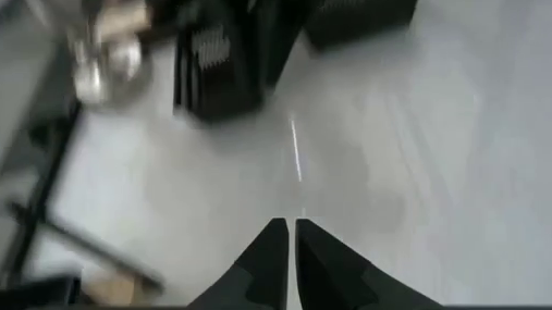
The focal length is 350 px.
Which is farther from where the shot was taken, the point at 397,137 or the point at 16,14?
the point at 16,14

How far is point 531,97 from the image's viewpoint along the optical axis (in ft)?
1.134

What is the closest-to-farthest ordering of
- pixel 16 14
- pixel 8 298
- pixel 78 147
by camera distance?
pixel 8 298
pixel 78 147
pixel 16 14

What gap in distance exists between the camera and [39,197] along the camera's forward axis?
47.0cm

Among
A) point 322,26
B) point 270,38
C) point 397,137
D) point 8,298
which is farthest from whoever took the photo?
point 322,26

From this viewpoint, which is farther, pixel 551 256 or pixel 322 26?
pixel 322 26

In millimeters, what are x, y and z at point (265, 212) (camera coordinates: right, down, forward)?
(-12, 59, 359)

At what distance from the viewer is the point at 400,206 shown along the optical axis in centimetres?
32.0

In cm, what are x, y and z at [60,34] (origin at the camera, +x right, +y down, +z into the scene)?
(-30.9, -17.3, 49.4)

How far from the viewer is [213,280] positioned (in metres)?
0.332

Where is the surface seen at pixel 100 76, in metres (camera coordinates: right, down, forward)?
(-0.277, -0.124, 0.547)

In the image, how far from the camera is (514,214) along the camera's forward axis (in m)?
0.288

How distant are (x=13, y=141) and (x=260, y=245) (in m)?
2.652

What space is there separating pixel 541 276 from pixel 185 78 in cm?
42.2

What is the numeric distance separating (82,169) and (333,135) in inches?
14.07

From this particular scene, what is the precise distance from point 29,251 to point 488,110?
55.3cm

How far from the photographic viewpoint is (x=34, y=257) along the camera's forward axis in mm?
421

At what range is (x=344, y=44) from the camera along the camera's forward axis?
0.471 meters

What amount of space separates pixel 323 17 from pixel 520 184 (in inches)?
10.90

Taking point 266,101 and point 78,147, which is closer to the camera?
point 266,101

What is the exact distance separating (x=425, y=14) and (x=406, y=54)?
0.240 ft

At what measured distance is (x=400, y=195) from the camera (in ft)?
1.072

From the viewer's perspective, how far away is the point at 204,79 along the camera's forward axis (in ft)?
1.658
